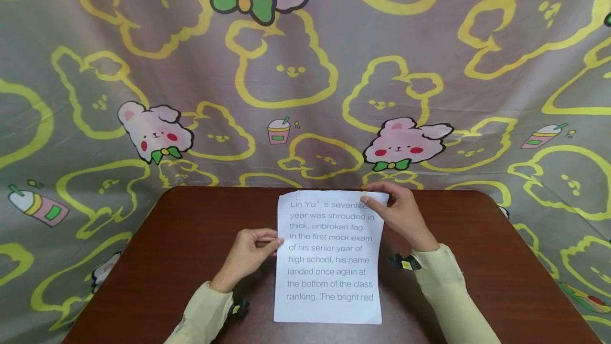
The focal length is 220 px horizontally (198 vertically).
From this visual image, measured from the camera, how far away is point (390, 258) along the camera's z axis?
42.5 centimetres

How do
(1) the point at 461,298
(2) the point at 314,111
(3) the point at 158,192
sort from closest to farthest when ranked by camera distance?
(1) the point at 461,298 → (2) the point at 314,111 → (3) the point at 158,192

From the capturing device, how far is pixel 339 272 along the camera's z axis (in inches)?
18.36

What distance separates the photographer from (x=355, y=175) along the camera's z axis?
0.673m

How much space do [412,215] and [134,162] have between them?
1.964ft

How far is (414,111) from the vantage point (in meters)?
0.490

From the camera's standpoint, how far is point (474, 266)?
1.540ft

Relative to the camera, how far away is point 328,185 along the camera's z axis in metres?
0.707

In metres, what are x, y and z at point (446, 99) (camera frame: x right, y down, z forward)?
(0.287, -0.164, 0.460)

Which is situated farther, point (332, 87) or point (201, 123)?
point (201, 123)

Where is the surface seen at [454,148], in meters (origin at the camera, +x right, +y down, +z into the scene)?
(0.365, -0.065, 0.552)

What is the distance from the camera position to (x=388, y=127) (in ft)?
1.747

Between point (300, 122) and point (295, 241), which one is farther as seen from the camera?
point (300, 122)

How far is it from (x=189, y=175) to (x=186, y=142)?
15.4cm

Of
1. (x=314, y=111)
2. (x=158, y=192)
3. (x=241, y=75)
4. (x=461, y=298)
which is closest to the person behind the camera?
(x=461, y=298)

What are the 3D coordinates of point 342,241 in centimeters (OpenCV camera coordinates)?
(7.5, 15.9, 46.5)

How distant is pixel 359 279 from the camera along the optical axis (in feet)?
1.531

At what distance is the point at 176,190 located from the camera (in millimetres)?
720

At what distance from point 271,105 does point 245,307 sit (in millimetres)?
454

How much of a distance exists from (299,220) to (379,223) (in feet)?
0.521

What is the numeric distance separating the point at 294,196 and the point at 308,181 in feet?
0.886

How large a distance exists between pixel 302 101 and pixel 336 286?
0.433 meters

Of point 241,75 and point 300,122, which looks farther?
point 300,122
